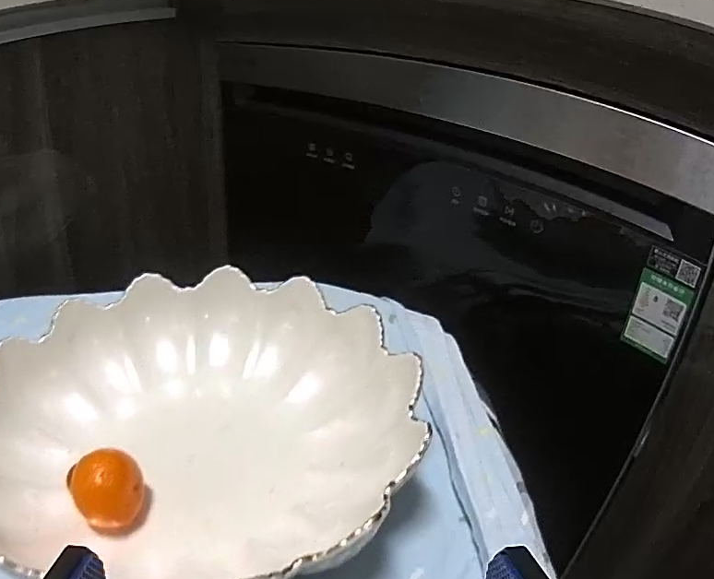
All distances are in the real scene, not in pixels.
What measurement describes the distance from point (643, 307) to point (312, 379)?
0.851ft

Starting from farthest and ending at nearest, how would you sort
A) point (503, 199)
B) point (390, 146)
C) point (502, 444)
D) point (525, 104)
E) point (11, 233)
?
point (11, 233)
point (390, 146)
point (503, 199)
point (525, 104)
point (502, 444)

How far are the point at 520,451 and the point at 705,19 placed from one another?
0.43 metres

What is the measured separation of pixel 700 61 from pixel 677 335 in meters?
0.20

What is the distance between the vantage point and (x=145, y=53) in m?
0.64

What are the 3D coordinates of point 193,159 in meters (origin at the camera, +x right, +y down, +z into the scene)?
(-0.219, -0.186, 0.749)

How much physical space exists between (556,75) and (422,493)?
0.32 meters

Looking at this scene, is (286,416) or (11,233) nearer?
(286,416)

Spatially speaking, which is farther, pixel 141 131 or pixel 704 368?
pixel 141 131

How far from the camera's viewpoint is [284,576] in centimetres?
20.7

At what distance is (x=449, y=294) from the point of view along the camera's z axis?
54.9cm

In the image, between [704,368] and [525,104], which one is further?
[525,104]

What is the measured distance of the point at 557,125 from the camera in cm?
40.8

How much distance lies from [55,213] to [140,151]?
0.444 feet

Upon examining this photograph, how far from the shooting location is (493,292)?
510 mm

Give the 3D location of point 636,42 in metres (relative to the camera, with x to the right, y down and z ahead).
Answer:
(0.199, -0.182, 0.341)

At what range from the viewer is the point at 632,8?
12.62 inches

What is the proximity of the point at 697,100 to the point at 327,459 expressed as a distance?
1.140 ft

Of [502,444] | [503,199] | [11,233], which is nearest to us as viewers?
[502,444]

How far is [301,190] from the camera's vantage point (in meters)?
0.65

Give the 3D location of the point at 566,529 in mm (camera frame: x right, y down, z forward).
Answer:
(220, 233, 512)

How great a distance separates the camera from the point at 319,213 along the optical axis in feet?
2.10

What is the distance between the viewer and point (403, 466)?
0.27 m
